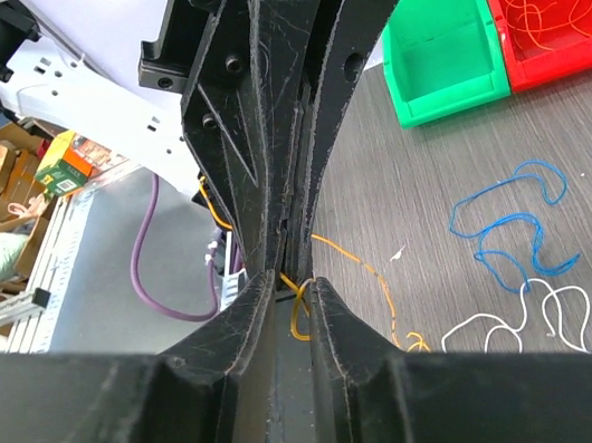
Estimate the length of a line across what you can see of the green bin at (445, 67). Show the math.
Real span: about 11.7 cm
Edges: (385, 64), (495, 28)
Apparent span = sqrt((495 - 385)^2 + (64 - 28)^2) = 116 px
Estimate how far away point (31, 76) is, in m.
0.380
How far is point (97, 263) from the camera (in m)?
0.730
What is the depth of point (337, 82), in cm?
14.3
